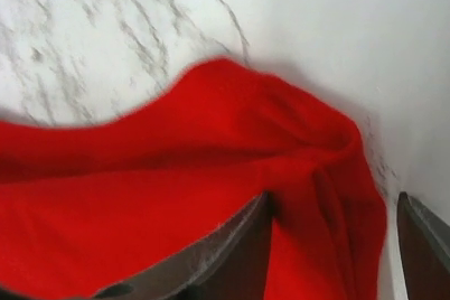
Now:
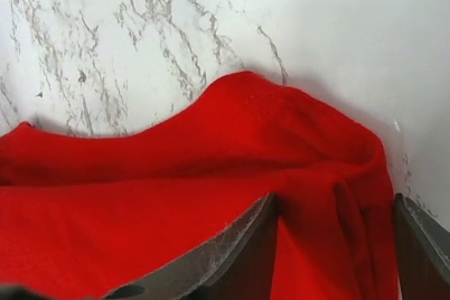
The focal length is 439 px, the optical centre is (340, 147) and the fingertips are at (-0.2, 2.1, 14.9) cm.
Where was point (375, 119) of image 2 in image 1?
[351, 103]
